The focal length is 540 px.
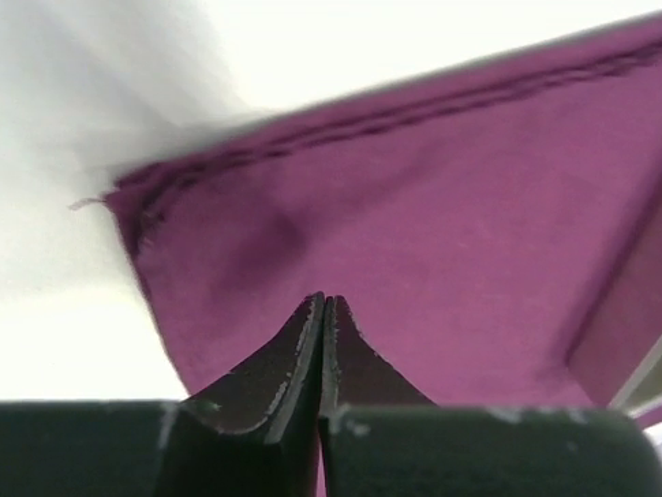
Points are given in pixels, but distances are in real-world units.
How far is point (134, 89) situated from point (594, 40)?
0.454 ft

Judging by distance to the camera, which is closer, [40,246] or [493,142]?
[40,246]

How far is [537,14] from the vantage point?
150 millimetres

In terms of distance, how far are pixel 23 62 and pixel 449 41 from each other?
0.11 meters

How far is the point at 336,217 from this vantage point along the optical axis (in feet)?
0.57

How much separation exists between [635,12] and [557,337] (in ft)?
0.69

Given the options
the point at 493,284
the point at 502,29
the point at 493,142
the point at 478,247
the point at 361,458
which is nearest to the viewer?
the point at 361,458

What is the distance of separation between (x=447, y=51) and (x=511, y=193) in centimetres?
7.2

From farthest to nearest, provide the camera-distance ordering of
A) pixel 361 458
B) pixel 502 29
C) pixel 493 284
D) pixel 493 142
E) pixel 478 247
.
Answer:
pixel 493 284
pixel 478 247
pixel 493 142
pixel 502 29
pixel 361 458

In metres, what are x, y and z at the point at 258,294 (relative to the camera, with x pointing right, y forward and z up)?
(-0.025, 0.185, -0.016)

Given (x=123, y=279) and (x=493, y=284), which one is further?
(x=493, y=284)

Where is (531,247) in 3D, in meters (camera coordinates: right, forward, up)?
(0.090, 0.233, 0.000)

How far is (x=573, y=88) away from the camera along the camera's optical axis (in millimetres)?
172

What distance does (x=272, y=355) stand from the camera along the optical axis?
9.6 cm

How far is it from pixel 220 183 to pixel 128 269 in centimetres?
4.6

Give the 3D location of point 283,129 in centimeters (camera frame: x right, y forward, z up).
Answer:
(-1.3, 14.4, 3.3)

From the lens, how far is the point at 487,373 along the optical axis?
320 millimetres

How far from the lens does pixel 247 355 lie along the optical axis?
0.21 metres

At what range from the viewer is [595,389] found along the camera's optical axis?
13.40 inches

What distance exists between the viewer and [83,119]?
13.0 centimetres

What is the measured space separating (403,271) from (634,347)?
165 mm

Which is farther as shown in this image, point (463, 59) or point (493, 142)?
point (493, 142)

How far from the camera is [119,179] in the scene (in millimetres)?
143
